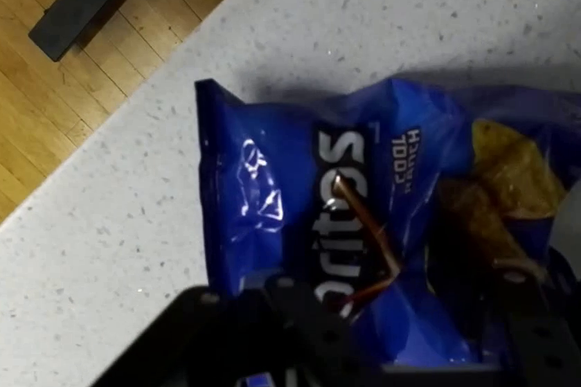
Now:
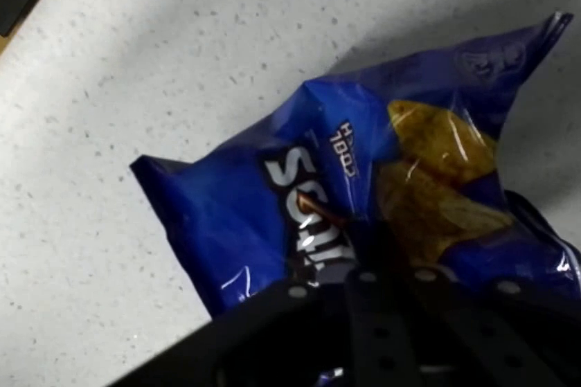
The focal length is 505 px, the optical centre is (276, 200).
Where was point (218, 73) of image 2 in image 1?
hidden
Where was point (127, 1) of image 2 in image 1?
hidden
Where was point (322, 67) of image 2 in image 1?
hidden
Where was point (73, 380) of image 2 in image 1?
out of view
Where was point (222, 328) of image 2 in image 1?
on the gripper
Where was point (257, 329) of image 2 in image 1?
on the gripper
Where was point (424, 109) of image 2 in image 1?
moved
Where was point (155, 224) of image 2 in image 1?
hidden
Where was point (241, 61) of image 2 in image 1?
hidden
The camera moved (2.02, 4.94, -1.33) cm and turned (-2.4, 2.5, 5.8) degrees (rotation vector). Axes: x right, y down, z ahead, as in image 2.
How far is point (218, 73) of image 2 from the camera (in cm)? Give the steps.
In image 1: hidden, so can't triangulate
Estimated depth: about 22.2 cm
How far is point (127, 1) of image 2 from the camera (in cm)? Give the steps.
In image 1: hidden, so can't triangulate
Estimated depth: about 20.9 cm
